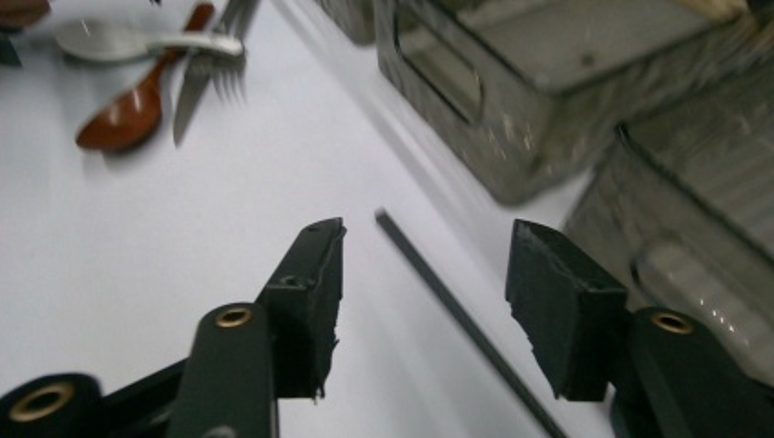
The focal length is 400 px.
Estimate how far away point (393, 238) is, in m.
0.20
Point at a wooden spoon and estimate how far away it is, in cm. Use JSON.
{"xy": [125, 123], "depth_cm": 24.6}
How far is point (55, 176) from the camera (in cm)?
24.4
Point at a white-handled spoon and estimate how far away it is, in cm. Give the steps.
Location: (95, 41)
Endpoints: (57, 41), (240, 41)
Size in pixels = 240 - 57 = 183 px
Actual size ~ 13.2 cm
Depth = focal length * actual size / size in pixels = 400 * 13.2 / 183 = 28.9 cm
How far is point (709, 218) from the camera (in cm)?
11.4
